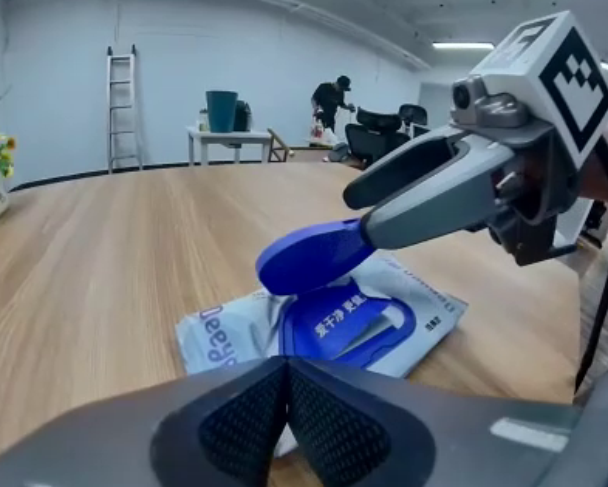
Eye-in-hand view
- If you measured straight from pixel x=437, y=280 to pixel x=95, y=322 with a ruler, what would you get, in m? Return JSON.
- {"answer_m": 0.344}
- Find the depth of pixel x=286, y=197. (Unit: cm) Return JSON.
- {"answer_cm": 44.1}
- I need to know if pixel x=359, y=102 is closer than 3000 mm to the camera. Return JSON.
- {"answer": false}
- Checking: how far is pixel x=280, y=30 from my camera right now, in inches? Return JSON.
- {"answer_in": 121.3}
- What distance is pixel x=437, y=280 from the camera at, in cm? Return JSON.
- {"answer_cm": 25.9}
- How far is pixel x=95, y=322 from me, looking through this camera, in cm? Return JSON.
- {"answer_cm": 13.7}
